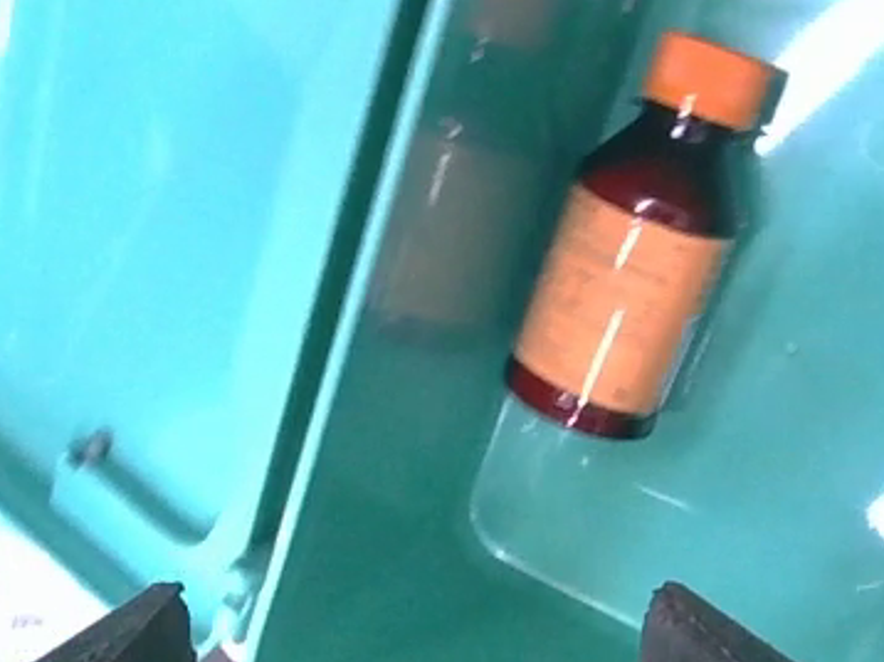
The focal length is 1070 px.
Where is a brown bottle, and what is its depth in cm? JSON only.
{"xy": [645, 228], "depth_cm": 25.8}
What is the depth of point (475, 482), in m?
0.346
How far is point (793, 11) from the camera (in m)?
0.270
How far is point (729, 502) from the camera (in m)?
0.316
